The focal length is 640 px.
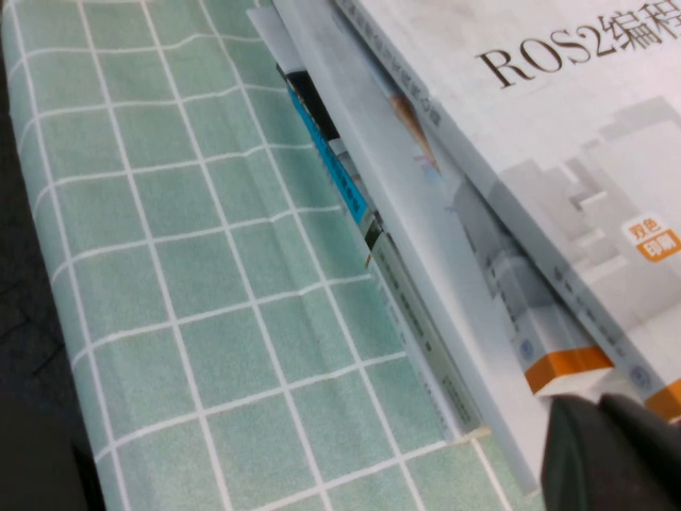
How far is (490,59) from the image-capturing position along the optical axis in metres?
0.229

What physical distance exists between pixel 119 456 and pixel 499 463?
17.4cm

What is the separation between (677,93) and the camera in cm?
23.1

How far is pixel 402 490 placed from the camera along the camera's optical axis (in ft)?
0.963

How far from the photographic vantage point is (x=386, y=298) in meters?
0.334

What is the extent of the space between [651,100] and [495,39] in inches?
2.30

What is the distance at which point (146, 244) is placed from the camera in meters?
0.330

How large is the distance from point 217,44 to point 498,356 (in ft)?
0.921

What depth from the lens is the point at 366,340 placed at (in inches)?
12.87

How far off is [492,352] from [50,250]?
223 millimetres

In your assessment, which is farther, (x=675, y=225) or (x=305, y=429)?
(x=305, y=429)

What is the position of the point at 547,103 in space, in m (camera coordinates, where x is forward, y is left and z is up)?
(0.220, -0.073, 0.054)

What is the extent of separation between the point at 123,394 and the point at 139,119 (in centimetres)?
16.5

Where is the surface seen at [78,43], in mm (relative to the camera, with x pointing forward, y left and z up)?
(391, 153, 133)

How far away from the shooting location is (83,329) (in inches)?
11.94

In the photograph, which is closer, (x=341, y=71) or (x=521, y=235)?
(x=521, y=235)

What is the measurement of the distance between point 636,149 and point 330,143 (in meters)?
0.160

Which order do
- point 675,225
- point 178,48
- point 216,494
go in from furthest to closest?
point 178,48, point 216,494, point 675,225

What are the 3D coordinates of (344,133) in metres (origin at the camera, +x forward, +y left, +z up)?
(0.296, -0.006, 0.060)

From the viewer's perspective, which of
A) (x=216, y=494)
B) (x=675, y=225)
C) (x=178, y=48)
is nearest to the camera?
(x=675, y=225)

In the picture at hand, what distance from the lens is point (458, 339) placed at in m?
0.243

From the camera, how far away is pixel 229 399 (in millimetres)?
295

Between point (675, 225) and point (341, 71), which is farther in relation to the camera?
point (341, 71)
